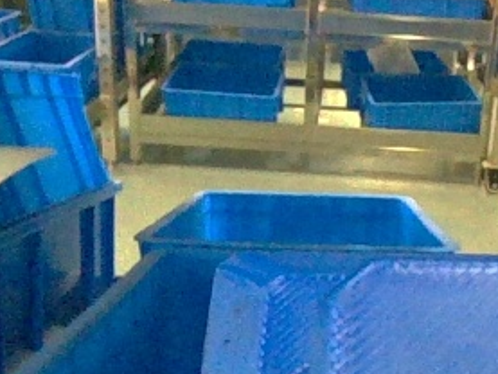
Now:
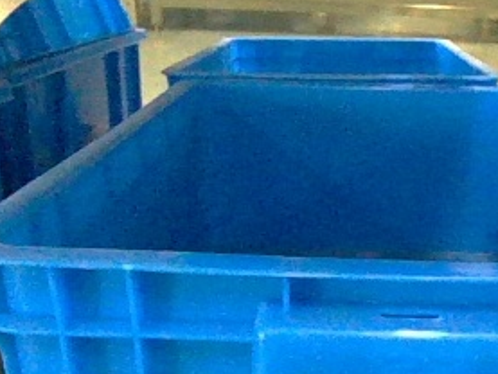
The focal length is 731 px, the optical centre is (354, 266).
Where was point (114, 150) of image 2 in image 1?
[79, 341]
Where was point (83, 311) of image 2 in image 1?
out of view
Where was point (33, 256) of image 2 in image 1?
out of view
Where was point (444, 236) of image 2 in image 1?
out of view
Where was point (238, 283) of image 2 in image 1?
out of view
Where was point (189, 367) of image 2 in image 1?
out of view
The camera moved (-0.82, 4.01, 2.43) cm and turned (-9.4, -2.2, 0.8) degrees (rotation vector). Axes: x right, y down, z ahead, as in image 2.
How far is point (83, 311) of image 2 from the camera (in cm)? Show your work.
Same point in image 1: out of view, so can't triangulate
Estimated depth ≈ 24.9 cm
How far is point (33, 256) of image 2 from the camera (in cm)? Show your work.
Same point in image 1: out of view, so can't triangulate
Estimated depth ≈ 24.0 cm
